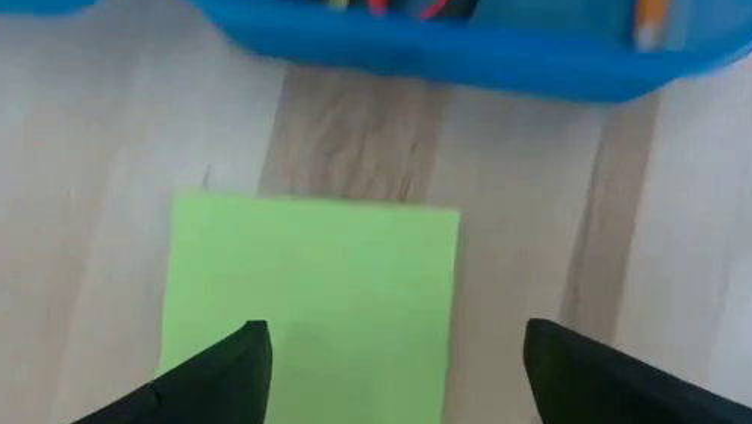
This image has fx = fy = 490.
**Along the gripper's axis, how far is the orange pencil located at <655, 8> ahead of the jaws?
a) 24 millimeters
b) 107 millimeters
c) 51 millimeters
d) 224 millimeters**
c)

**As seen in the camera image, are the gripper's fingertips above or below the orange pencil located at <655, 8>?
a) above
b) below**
b)

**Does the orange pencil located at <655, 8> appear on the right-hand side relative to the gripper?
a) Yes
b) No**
a)

